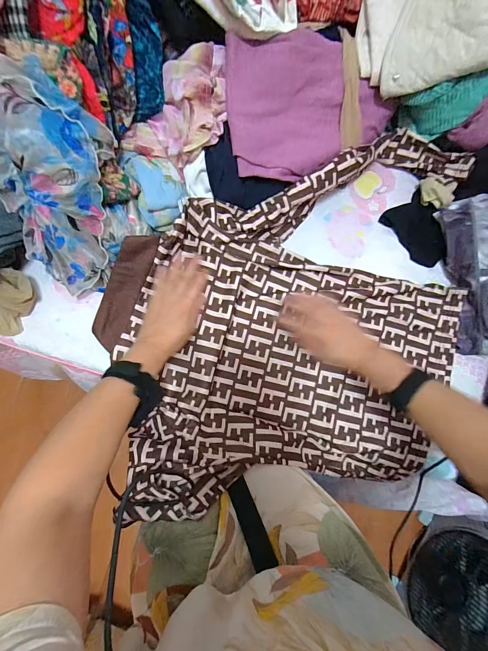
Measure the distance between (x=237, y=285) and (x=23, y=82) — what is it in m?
0.366

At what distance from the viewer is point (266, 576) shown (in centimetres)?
28.9

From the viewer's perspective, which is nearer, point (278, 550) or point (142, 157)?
point (278, 550)

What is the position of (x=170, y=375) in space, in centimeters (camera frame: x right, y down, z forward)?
(-12.5, 9.2, 49.0)

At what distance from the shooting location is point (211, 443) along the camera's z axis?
436mm

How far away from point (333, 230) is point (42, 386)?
1073mm

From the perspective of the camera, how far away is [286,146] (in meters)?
0.510

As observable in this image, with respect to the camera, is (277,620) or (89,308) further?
(89,308)

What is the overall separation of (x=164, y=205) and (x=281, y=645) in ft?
1.862

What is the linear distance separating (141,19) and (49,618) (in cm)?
69.6

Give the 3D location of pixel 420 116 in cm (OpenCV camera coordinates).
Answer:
(31.2, -36.1, 55.2)

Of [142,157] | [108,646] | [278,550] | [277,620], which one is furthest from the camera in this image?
[142,157]

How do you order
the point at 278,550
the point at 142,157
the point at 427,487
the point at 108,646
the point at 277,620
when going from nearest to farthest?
the point at 108,646, the point at 277,620, the point at 278,550, the point at 142,157, the point at 427,487

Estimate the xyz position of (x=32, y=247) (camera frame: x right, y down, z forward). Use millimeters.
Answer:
(-312, -109, 443)

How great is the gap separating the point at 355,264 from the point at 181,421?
1.410 ft

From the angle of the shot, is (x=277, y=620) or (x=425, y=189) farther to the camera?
(x=425, y=189)

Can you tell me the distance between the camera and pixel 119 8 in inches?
17.12

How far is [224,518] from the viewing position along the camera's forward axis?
0.393m

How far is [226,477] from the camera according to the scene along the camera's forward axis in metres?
0.428

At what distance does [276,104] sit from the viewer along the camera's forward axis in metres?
0.503

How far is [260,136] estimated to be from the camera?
49.7 cm

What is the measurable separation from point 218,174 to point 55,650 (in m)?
0.557

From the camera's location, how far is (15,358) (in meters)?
0.632
